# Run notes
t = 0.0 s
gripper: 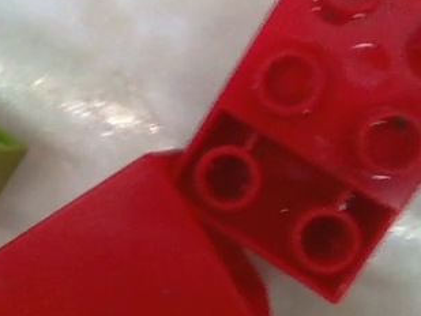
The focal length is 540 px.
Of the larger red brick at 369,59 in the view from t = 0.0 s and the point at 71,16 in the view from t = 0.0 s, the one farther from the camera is the point at 71,16 in the view from t = 0.0 s.
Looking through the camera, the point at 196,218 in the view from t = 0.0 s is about 7.8 cm away.
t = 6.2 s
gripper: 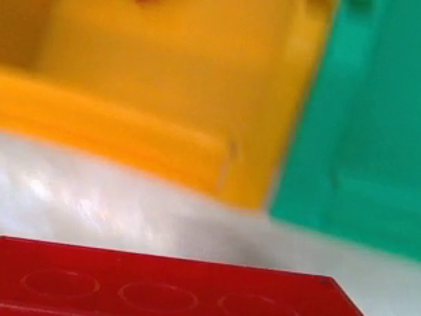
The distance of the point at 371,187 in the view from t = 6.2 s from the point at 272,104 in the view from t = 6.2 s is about 4.0 cm.
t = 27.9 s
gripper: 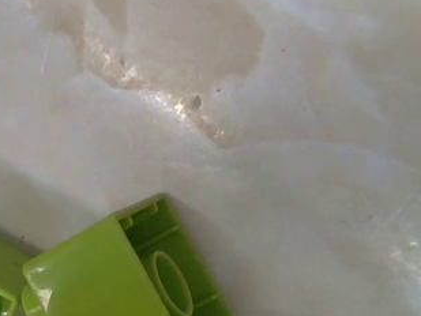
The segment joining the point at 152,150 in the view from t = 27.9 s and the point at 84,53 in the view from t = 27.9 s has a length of 2.6 cm.
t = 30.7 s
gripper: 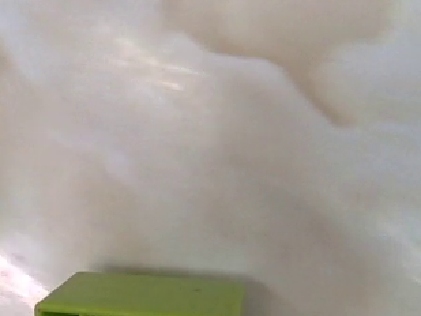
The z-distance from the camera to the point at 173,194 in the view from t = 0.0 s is 7.6 cm.
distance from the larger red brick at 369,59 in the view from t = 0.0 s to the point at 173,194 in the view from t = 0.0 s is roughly 3.2 cm
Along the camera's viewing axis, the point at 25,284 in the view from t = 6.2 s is 7.5 cm out.
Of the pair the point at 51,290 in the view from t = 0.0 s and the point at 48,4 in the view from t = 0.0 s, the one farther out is the point at 48,4 in the view from t = 0.0 s.
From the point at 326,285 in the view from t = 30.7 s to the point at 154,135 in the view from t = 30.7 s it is 4.2 cm.
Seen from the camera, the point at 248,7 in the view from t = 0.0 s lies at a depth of 9.9 cm.
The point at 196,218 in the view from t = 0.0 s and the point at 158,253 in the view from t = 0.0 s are 0.7 cm apart.
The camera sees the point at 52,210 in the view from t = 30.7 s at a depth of 10.5 cm.
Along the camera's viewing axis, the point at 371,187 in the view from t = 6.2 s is 16.3 cm out.
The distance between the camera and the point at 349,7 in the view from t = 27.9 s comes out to 10.7 cm.
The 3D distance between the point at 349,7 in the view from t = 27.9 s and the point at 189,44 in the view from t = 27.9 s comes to 3.1 cm.
